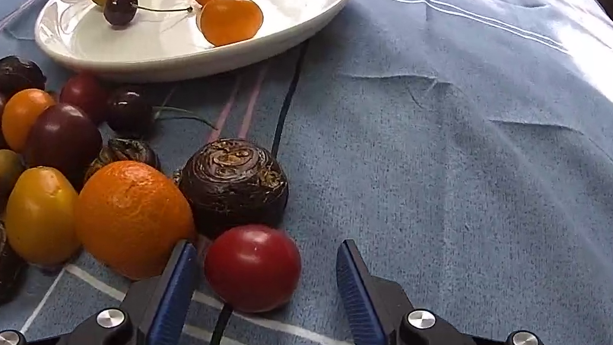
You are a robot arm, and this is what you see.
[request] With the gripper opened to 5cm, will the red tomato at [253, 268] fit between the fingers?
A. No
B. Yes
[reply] B
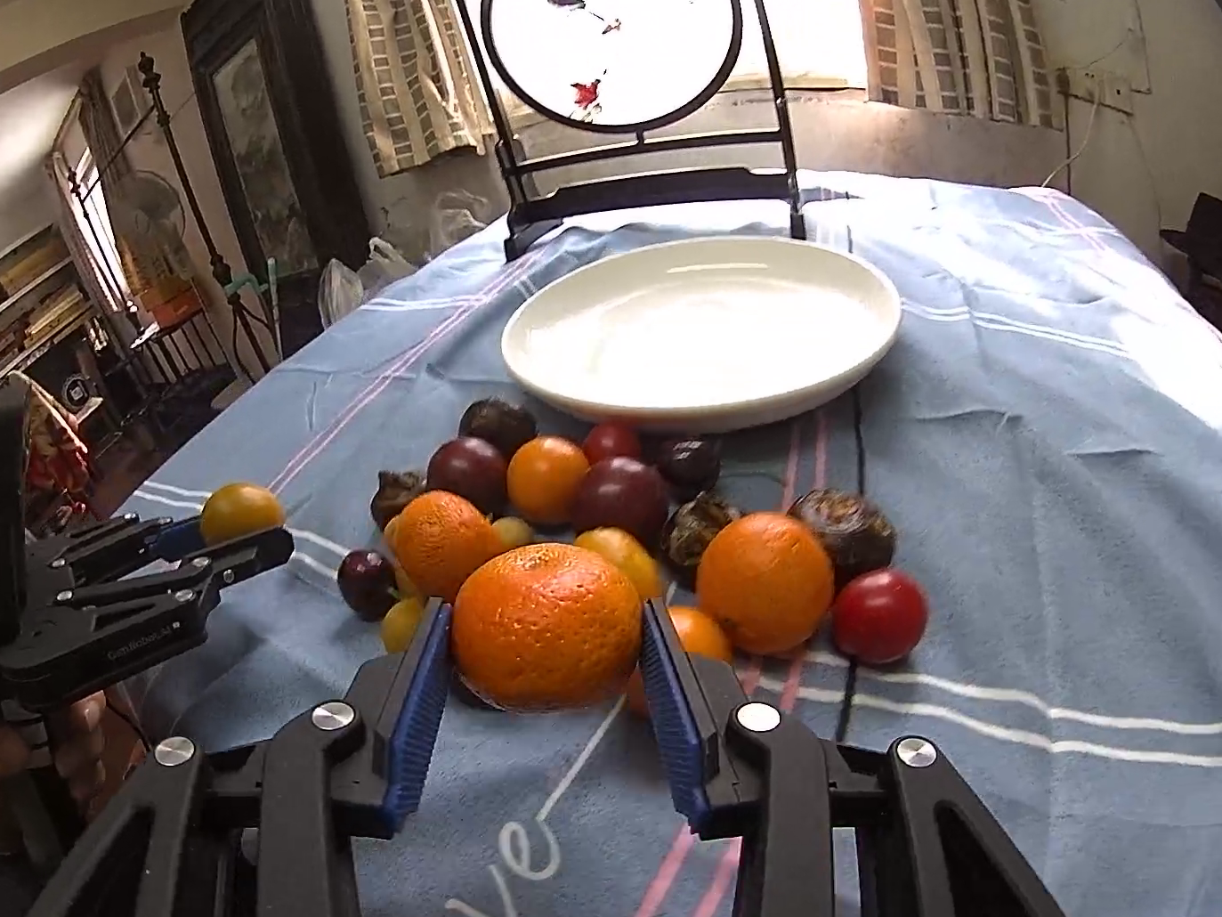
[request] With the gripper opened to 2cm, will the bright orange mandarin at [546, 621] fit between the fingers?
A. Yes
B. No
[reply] B
